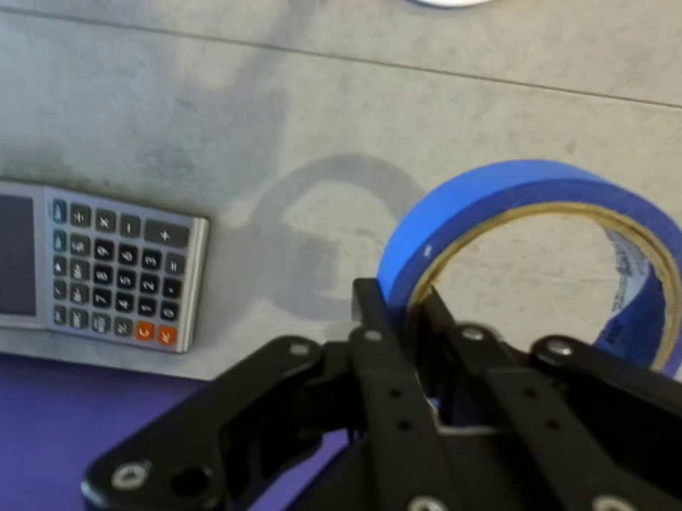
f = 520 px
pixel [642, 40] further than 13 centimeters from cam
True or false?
True

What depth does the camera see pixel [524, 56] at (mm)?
271 millimeters

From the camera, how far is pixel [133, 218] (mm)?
292 millimeters

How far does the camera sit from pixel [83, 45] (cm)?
26 centimeters

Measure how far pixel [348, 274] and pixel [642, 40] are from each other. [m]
0.19 meters

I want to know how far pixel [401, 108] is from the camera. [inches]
11 inches

